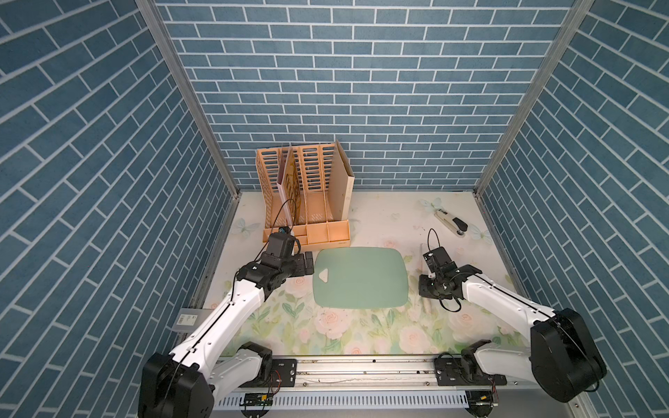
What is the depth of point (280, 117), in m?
0.980
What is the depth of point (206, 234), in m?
1.029
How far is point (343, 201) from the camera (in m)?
0.933
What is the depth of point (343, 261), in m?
0.996
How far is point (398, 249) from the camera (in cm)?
103.2
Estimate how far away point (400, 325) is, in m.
0.847
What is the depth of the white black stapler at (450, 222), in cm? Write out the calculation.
Edges: (435, 211), (465, 232)
Physical size ≈ 14.9 cm
Size in pixels = √((465 - 435)² + (232 - 211)²) = 37 px
Focal length ≈ 260 px
Distance from the camera = focal length × physical size / size in pixels = 260 × 14.9 / 37 = 104.7 cm
